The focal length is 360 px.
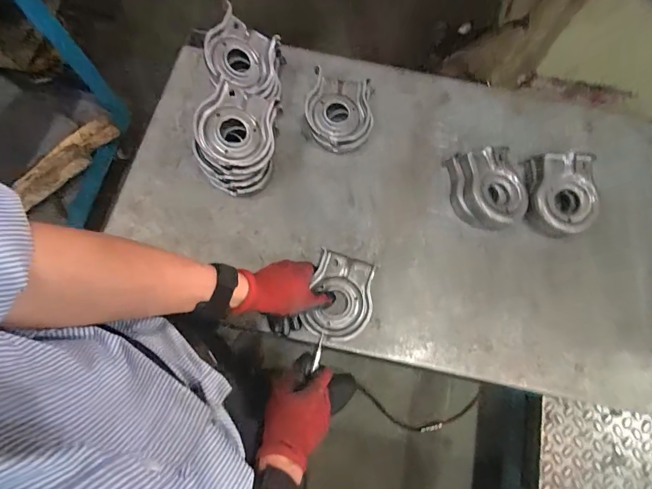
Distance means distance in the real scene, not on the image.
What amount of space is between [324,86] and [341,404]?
89.6 centimetres

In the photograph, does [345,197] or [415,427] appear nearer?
[345,197]

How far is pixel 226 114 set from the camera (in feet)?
1.761

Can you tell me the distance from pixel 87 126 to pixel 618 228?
1422 mm

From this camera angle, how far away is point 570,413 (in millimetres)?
881

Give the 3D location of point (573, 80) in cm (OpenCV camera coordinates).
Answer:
(46.9, -31.0, 66.1)

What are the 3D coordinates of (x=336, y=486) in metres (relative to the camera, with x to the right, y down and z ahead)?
(0.034, 0.750, 1.110)

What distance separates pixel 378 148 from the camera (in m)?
0.608

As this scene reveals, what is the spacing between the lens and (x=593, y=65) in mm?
623

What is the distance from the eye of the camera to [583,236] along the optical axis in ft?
1.778

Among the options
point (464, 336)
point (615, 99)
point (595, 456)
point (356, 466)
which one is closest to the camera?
point (464, 336)

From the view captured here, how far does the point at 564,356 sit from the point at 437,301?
0.193m

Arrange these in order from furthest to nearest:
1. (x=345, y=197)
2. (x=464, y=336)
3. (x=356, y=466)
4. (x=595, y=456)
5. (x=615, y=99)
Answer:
(x=356, y=466) → (x=595, y=456) → (x=615, y=99) → (x=345, y=197) → (x=464, y=336)

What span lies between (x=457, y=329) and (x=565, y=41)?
20.03 inches

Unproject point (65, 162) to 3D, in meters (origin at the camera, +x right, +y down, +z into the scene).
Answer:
(-0.777, -0.245, 1.133)

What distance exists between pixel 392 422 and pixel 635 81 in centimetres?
109.9

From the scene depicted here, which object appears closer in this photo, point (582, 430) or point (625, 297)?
point (625, 297)

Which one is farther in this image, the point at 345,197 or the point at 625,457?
the point at 625,457

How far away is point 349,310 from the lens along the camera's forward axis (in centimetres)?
51.9

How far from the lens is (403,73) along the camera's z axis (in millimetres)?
645

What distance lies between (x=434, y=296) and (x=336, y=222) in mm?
190

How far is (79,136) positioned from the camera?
1209 millimetres

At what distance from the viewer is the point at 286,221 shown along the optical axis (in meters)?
0.569
